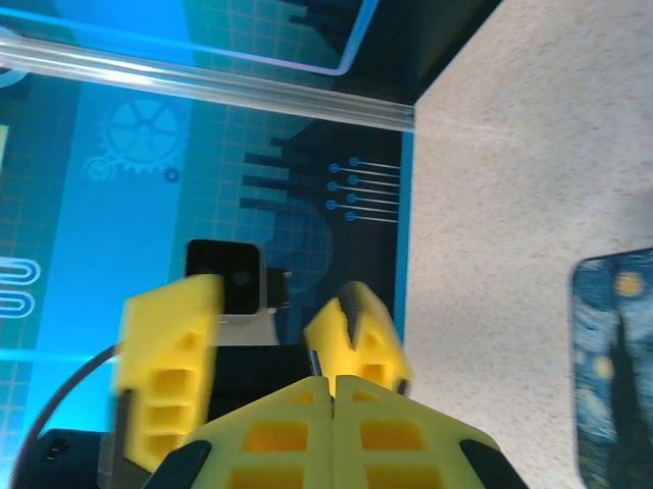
Looking at this photo, is the spot at (633, 309) or the spot at (365, 365) farther from where the picture was taken? Answer in a sentence.
Answer:
Of the spot at (633, 309) and the spot at (365, 365), the one farther from the camera is the spot at (633, 309).
depth of the spot at (559, 222)
Report lengths in m. Answer in a sentence.
Answer:
In this image, the depth of the spot at (559, 222) is roughly 0.353 m.
Could you check which is nearer to the camera, the spot at (227, 214) or the spot at (443, 24)? Answer in a sentence.
Answer:
Of the spot at (227, 214) and the spot at (443, 24), the lower depth value goes to the spot at (443, 24).
Which of these is closer to the viewer: the spot at (416, 268) or the spot at (232, 341)? Answer in a sentence.
Answer:
Between the spot at (416, 268) and the spot at (232, 341), the one that comes first in depth is the spot at (232, 341).
What is the direct line distance between the spot at (365, 365) and the spot at (232, 341) in m? Answer in a sentence.
Answer:
Going straight from the spot at (365, 365) to the spot at (232, 341) covers 0.094 m.
What's the spatial distance between the spot at (559, 222) and the spot at (633, 309) in m? Answer in a sentence.
Answer:
Between the spot at (559, 222) and the spot at (633, 309), the distance is 0.173 m.
